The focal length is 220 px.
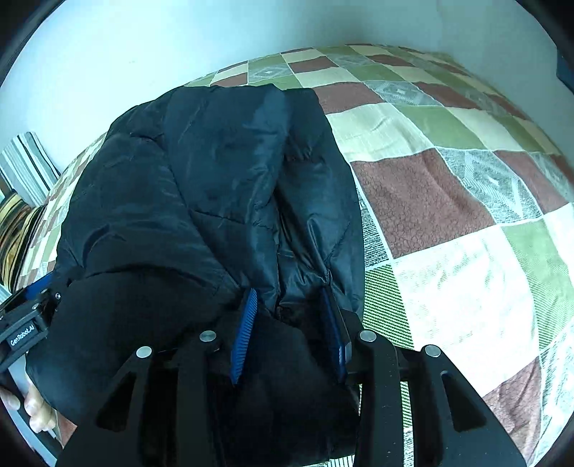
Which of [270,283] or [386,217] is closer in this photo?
[270,283]

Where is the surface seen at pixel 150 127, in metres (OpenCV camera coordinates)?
(-0.109, -0.088, 0.130)

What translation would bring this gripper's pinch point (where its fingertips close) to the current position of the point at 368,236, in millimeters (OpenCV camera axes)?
(53, -39, 16)

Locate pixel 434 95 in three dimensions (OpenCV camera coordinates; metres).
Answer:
(0.239, -0.240, 0.247)

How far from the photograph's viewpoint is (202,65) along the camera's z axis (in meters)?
0.506

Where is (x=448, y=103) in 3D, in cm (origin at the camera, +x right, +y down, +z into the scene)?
(25.2, -21.7, 23.0)

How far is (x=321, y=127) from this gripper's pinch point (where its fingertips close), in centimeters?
12.0

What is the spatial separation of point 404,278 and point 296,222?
7.6 cm

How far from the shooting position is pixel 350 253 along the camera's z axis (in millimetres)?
121

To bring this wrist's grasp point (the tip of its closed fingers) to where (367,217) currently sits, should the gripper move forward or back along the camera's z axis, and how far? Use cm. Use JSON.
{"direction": "forward", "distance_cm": 2.5}

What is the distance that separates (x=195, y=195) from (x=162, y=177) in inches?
1.15

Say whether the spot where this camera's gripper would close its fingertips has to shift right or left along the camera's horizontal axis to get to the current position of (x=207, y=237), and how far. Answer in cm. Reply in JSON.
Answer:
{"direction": "left", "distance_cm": 4.6}

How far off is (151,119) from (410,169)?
0.227 meters

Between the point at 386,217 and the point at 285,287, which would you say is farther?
the point at 386,217

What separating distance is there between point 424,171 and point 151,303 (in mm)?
228

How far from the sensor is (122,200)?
0.356 ft

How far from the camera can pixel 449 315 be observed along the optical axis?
10.2 cm

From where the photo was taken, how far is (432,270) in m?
0.120

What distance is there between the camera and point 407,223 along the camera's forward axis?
14.2 cm

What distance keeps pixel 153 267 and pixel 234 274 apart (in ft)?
0.151

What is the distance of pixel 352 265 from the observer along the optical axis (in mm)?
120

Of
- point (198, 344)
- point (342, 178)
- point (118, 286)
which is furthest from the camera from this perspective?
point (342, 178)

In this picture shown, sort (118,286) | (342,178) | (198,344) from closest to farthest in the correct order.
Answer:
(198,344) < (118,286) < (342,178)

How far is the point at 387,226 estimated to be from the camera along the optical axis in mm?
145

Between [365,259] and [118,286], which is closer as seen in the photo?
[118,286]

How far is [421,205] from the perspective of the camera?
0.485ft

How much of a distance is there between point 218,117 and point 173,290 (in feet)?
0.380
